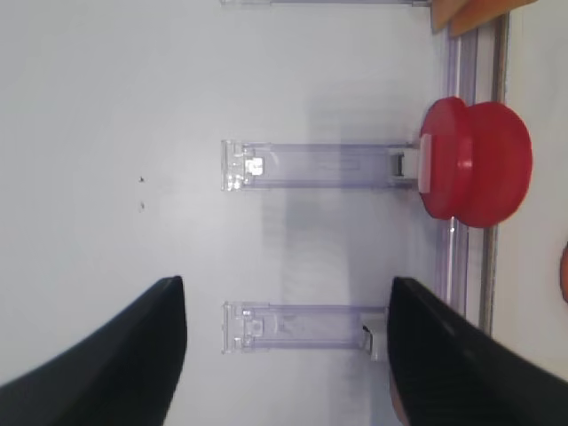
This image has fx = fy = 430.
approach-axis distance from fingertips to the tomato slices near (475,162): 14.5 cm
the tomato slices near (475,162) horizontal side vs hand: right
